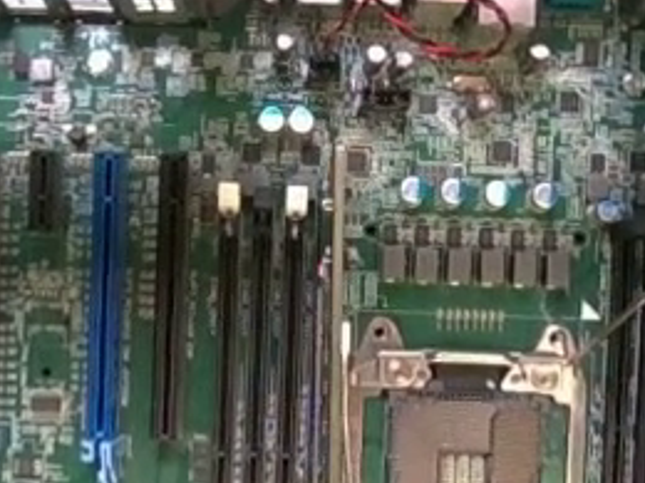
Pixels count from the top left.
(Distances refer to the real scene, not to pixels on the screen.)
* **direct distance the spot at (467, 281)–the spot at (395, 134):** 5.2cm
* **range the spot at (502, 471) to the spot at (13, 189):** 18.0cm
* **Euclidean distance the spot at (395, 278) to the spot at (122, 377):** 9.2cm
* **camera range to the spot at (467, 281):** 31.1cm
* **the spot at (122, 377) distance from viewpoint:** 30.6cm
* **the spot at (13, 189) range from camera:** 31.0cm
